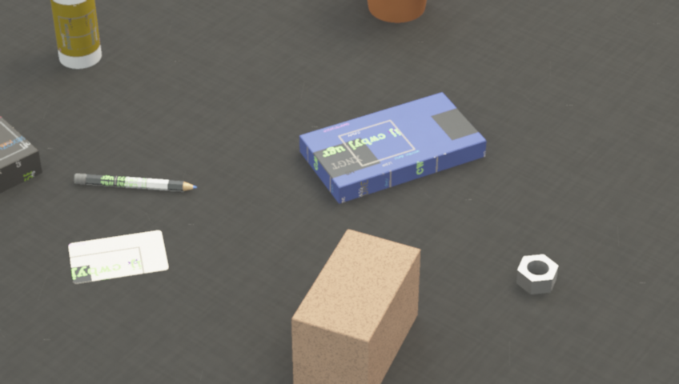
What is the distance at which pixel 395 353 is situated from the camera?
1.274 m

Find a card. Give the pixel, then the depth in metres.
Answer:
[118,257], 1.371 metres

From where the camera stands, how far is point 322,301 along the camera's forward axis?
47.86 inches

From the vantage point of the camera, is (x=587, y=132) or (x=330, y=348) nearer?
(x=330, y=348)

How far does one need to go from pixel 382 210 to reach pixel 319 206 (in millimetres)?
61

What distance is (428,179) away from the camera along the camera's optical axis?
1.456 m

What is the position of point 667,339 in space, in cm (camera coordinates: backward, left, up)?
(-129.2, -28.4, -12.8)

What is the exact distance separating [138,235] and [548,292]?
383mm

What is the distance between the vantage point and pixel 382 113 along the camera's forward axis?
1502 millimetres

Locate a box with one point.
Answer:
(356, 312)

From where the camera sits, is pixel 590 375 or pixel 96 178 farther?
pixel 96 178

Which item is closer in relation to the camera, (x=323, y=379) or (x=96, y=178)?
(x=323, y=379)

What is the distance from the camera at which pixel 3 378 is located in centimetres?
125.9

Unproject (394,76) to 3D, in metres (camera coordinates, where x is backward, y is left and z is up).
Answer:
(-1.585, -0.058, 0.123)

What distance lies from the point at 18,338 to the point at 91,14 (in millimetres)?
415

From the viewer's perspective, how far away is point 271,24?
166.0 cm

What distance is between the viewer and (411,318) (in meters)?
1.299

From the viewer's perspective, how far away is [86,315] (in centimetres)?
131.5

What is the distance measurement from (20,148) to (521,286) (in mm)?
500
